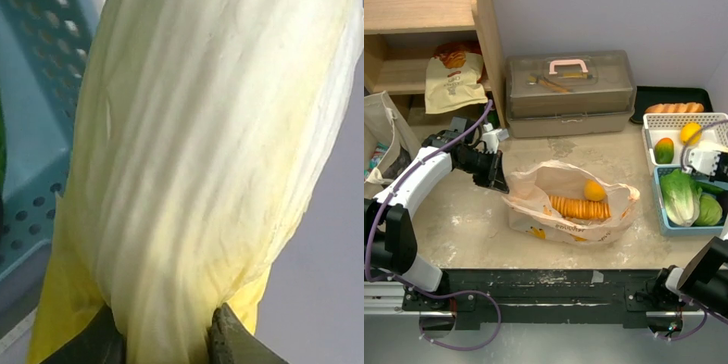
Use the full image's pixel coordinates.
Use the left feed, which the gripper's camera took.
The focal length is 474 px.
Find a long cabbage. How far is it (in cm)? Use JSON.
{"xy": [219, 119], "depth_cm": 10.0}
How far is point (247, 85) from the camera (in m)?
0.099
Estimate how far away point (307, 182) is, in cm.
11.7
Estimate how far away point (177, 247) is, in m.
0.103
